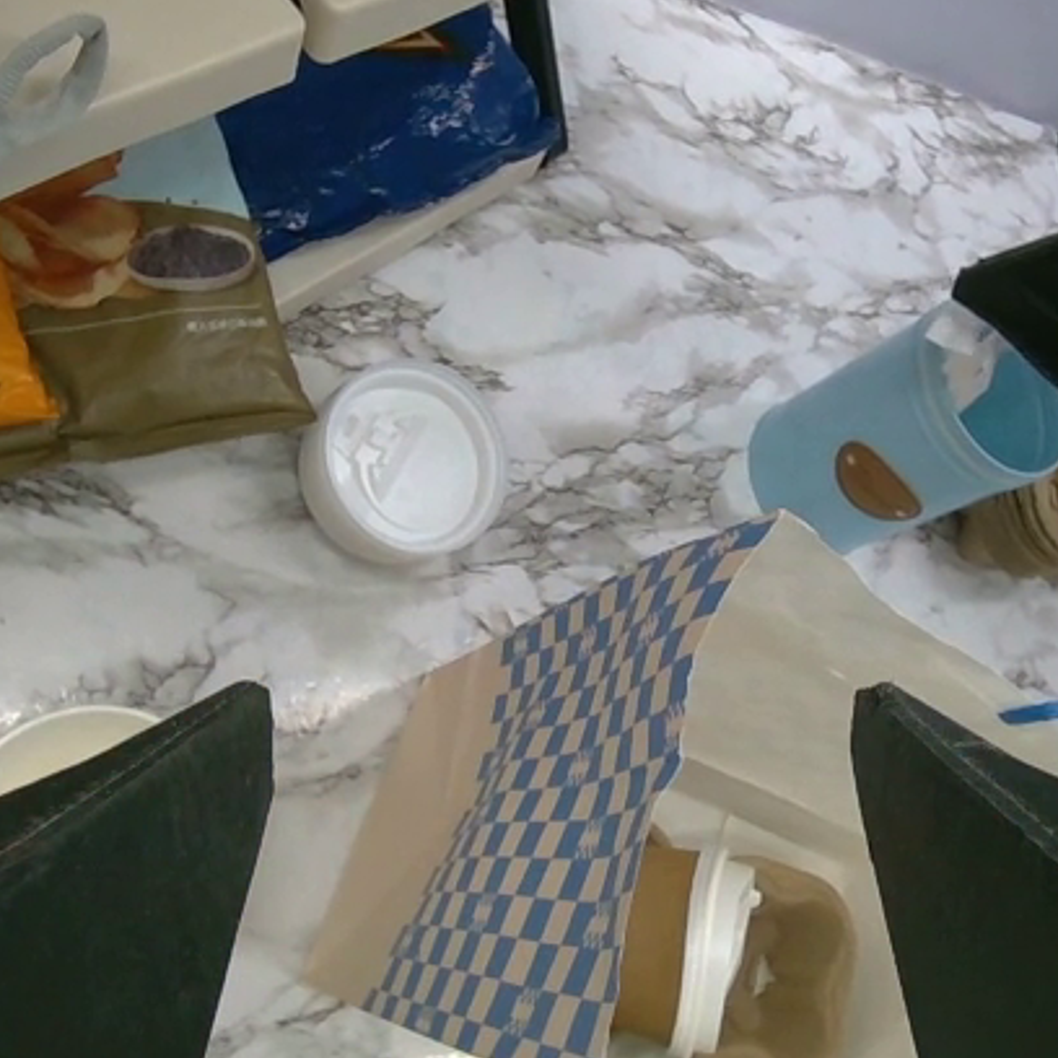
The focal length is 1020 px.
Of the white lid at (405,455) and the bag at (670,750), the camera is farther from the white lid.
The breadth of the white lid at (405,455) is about 9.7cm.
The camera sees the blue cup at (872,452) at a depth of 54.7cm.
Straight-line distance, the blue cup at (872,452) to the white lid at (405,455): 24.8cm.
